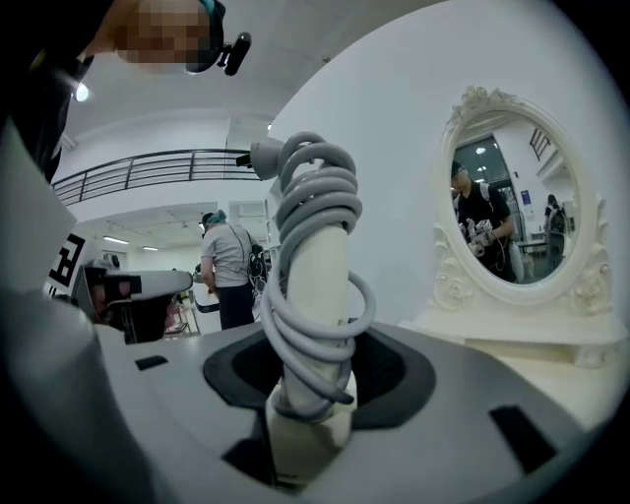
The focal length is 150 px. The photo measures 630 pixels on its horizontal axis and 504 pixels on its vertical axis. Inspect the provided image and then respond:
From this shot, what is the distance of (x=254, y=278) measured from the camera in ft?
3.644

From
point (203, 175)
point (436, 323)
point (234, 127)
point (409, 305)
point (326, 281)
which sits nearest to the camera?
point (326, 281)

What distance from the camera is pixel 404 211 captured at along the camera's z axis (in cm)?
59.4

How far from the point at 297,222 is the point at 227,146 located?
4.769m

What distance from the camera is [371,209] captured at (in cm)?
74.6

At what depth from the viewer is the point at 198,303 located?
1447 millimetres

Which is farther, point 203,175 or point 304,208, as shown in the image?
point 203,175

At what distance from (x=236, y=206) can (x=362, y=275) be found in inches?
124.03

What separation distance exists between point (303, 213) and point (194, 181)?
3443 mm

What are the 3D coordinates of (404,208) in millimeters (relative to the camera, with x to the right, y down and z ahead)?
(372, -176, 590)

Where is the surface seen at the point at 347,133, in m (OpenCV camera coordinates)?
(0.185, -0.733, 0.804)

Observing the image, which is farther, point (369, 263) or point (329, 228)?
point (369, 263)

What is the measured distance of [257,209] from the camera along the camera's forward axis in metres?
3.500

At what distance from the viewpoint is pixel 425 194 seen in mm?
498

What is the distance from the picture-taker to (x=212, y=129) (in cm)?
274.7

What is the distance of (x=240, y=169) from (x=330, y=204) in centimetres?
380.0

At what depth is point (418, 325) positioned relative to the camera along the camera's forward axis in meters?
0.423

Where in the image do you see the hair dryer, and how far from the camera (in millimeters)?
(317,267), 85 millimeters
